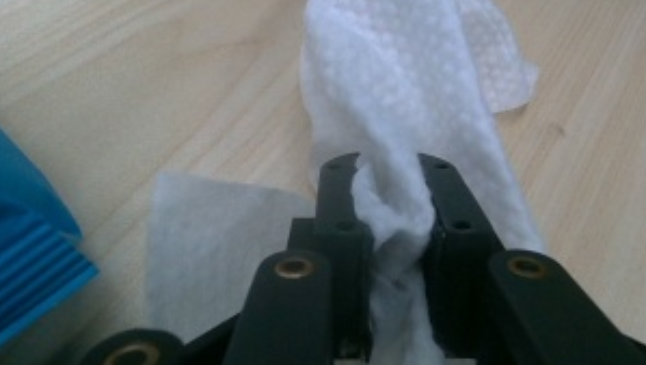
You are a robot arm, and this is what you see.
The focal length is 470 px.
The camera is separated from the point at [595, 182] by 14 cm.
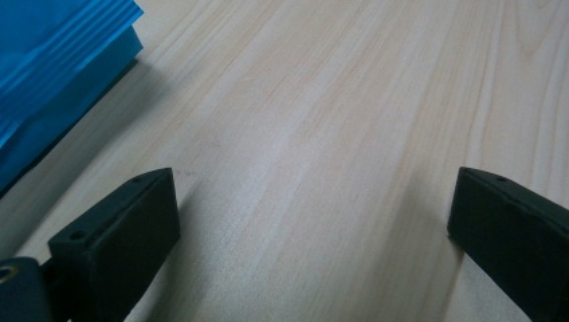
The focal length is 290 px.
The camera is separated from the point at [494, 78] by 13 cm.
